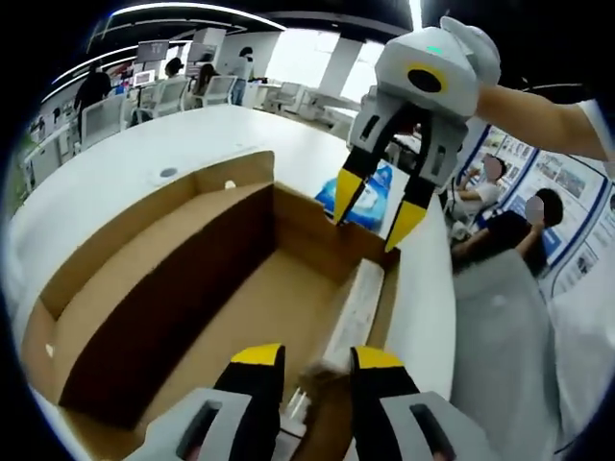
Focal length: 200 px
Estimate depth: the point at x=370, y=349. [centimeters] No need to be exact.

Estimated at 11 centimeters.

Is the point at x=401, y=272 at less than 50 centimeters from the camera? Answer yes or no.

Yes.

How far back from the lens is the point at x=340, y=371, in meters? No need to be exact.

It's about 0.12 meters away.

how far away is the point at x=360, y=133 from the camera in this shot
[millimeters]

Looks like 140 millimeters.

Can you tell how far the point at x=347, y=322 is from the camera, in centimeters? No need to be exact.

The camera is 15 centimeters from the point at x=347, y=322.

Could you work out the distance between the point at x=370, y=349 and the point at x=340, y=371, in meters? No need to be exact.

I get 0.03 meters.

